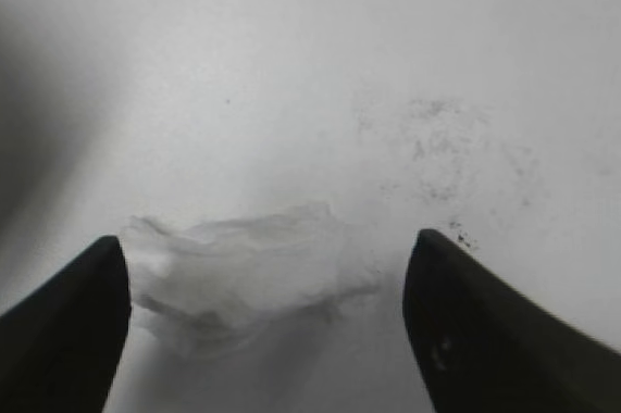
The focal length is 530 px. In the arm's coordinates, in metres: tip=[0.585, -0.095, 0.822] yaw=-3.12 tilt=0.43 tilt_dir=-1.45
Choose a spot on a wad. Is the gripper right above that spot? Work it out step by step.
Wad: at (240, 274)
Going straight down, the gripper lands at: (273, 251)
Gap right in the image ≈ -0.010 m
Gap up in the image ≈ -0.007 m
Image right, in the arm's axes = (cos(yaw), sin(yaw)) = (cos(-3.12), sin(-3.12)) = (-1.000, -0.022)
Image up, in the arm's axes = (-sin(yaw), cos(yaw)) = (0.022, -1.000)
Move = gap right × image right + gap up × image up = -0.010 × (-1.000, -0.022) + (-0.007) × (0.022, -1.000) = (0.010, 0.007) m
Goal = tip + move = (0.585, -0.095) + (0.010, 0.007) = (0.595, -0.088) m
Distance to move = √(0.010² + 0.007²) = 0.012 m
Lined up (within 0.02 m)? 0.012 < 0.02, so yes
